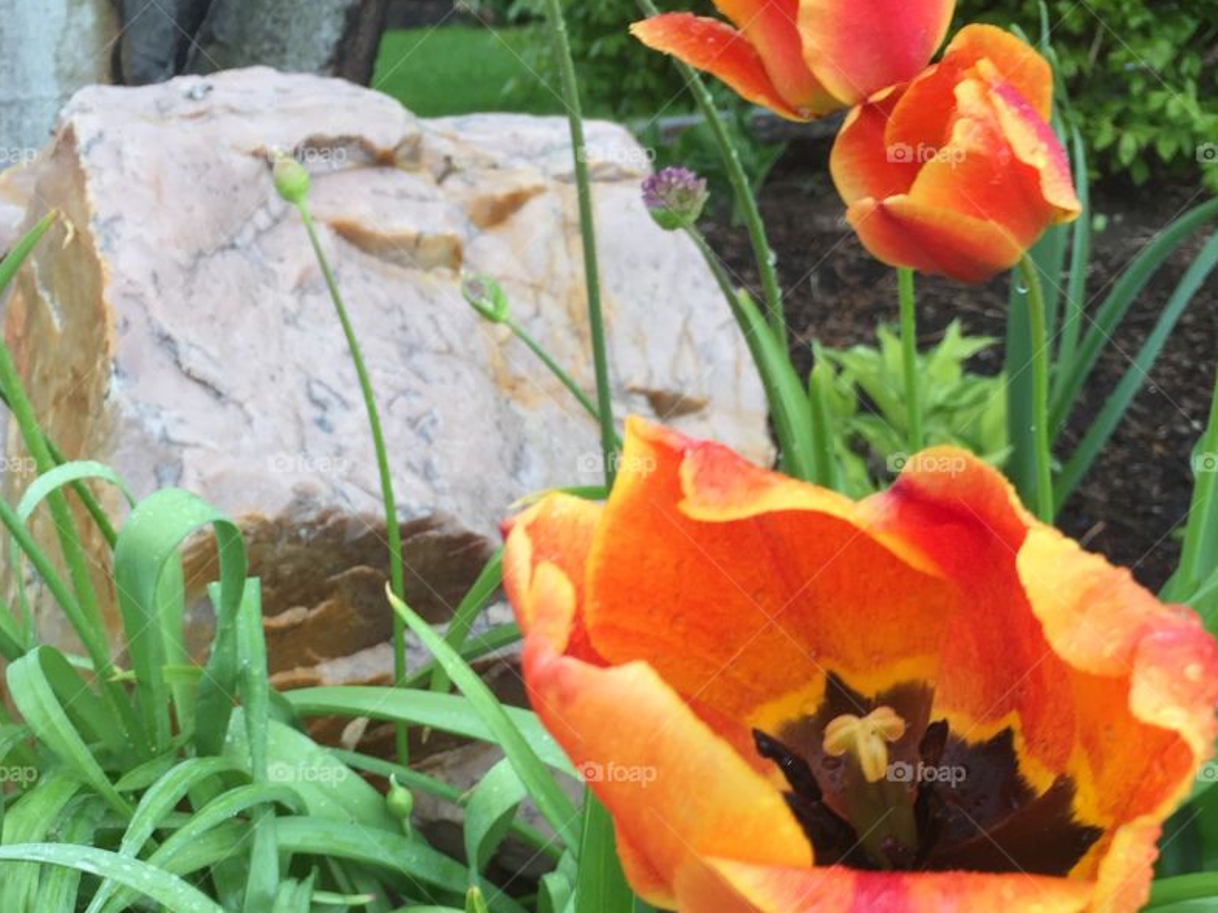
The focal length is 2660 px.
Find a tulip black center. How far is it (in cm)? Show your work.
Position in the image: (921, 796)
Edge pixels: (756, 745), (1093, 839)
Span in pixels = √((1093 - 756)² + (839 - 745)²) = 350 px
Actual span ≈ 5.4 cm
Distance from the camera = focal length × actual span / span in pixels = 2660 × 5.4 / 350 = 41.0 cm
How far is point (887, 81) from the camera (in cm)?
58.3
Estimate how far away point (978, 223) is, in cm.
55.3
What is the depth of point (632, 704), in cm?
35.1
